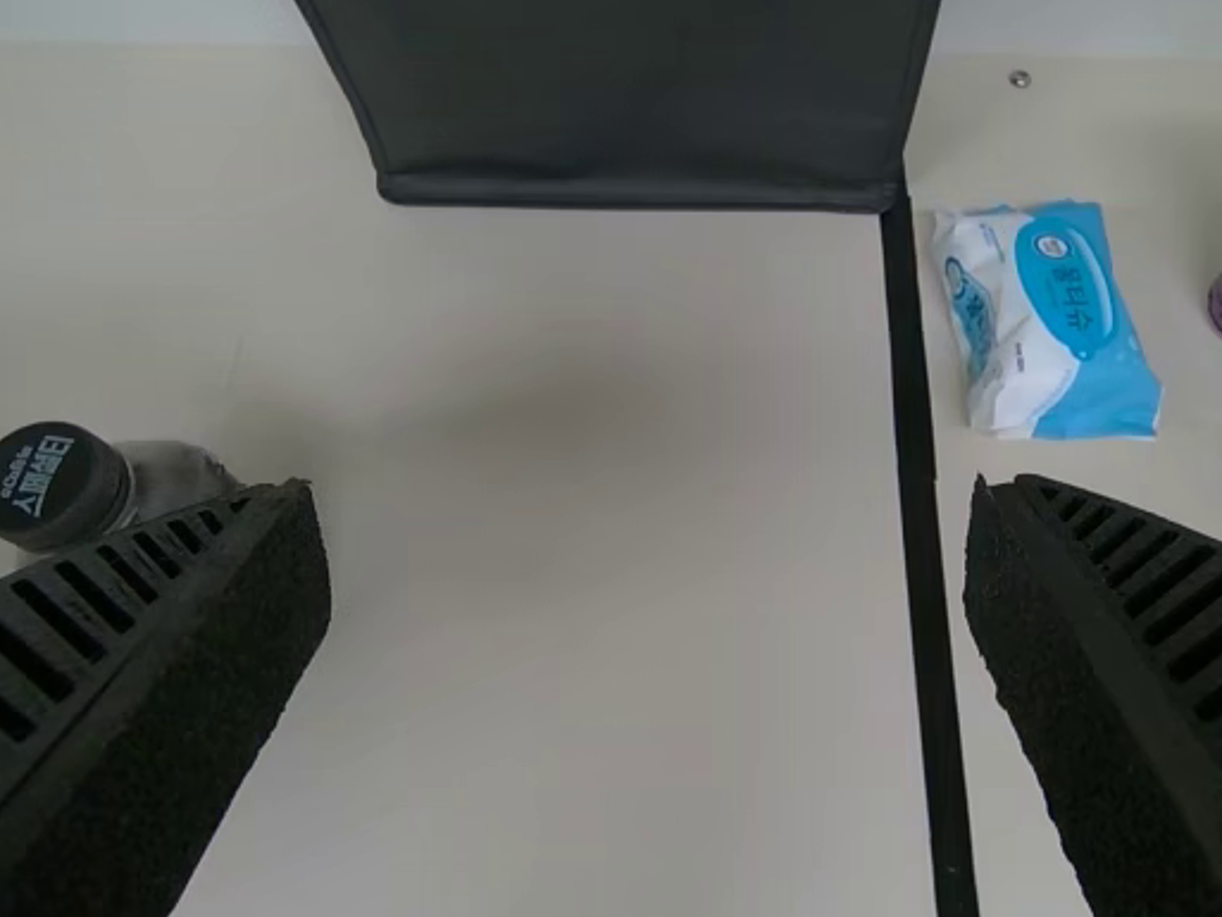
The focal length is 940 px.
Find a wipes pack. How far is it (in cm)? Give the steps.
Pixel: (1049, 339)
Edges: (1024, 211), (1072, 437)
Apparent span = √((1072 - 1024)² + (437 - 211)²) = 231 px
Physical span ≈ 11.7 cm
Distance = focal length × physical span / apparent span = 940 × 11.7 / 231 = 47.6 cm
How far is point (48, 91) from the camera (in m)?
0.569
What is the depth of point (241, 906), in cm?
38.4
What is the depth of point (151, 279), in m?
0.513
